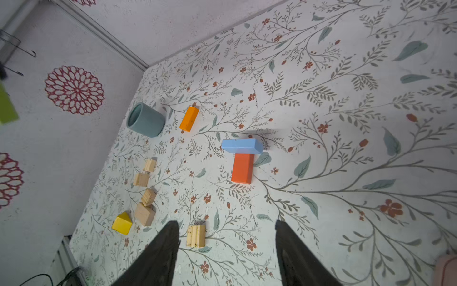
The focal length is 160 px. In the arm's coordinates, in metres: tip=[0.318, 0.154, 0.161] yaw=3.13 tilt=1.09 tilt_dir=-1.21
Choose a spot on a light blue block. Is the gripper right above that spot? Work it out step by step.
Light blue block: pixel (237, 146)
Going straight down, the gripper lands at: (293, 231)
Error right in the picture ≈ -0.048 m
Error up in the picture ≈ 0.106 m
Picture right, in the arm's axes = (cos(yaw), sin(yaw)) = (cos(3.13), sin(3.13)) = (-1.000, 0.012)
Picture up, in the arm's axes = (-sin(yaw), cos(yaw)) = (-0.012, -1.000)
Move = error right × picture right + error up × picture up = -0.048 × (-1.000, 0.012) + 0.106 × (-0.012, -1.000) = (0.047, -0.107) m
New position = tip + move = (0.318, 0.154) + (0.047, -0.107) = (0.365, 0.047) m
Length of the move = √(0.047² + (-0.107)²) = 0.117 m
Lined up (within 0.02 m)? 0.117 ≥ 0.02, so no
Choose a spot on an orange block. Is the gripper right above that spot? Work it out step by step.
Orange block: pixel (241, 174)
Going straight down, the gripper lands at: (293, 231)
Error right in the picture ≈ -0.059 m
Error up in the picture ≈ 0.075 m
Picture right, in the arm's axes = (cos(yaw), sin(yaw)) = (cos(3.13), sin(3.13)) = (-1.000, 0.012)
Picture up, in the arm's axes = (-sin(yaw), cos(yaw)) = (-0.012, -1.000)
Move = error right × picture right + error up × picture up = -0.059 × (-1.000, 0.012) + 0.075 × (-0.012, -1.000) = (0.058, -0.076) m
New position = tip + move = (0.318, 0.154) + (0.058, -0.076) = (0.376, 0.078) m
Length of the move = √(0.058² + (-0.076)²) = 0.096 m
Lined up (within 0.02 m)? 0.096 ≥ 0.02, so no
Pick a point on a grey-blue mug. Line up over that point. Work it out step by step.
Grey-blue mug: pixel (145, 119)
Going straight down, the gripper lands at: (293, 231)
Error right in the picture ≈ -0.315 m
Error up in the picture ≈ 0.249 m
Picture right, in the arm's axes = (cos(yaw), sin(yaw)) = (cos(3.13), sin(3.13)) = (-1.000, 0.012)
Picture up, in the arm's axes = (-sin(yaw), cos(yaw)) = (-0.012, -1.000)
Move = error right × picture right + error up × picture up = -0.315 × (-1.000, 0.012) + 0.249 × (-0.012, -1.000) = (0.312, -0.253) m
New position = tip + move = (0.318, 0.154) + (0.312, -0.253) = (0.630, -0.099) m
Length of the move = √(0.312² + (-0.253)²) = 0.402 m
Already lined up (within 0.02 m)? 0.402 ≥ 0.02, so no
